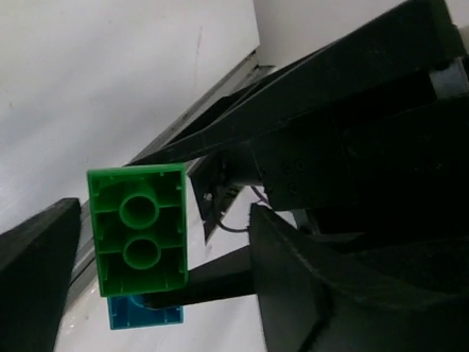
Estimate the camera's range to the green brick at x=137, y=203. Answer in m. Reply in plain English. Measured from the camera, the green brick at x=137, y=203 is 0.143 m away.
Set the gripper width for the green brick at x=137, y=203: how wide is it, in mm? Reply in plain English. For the green brick at x=137, y=203, the width is 31 mm.
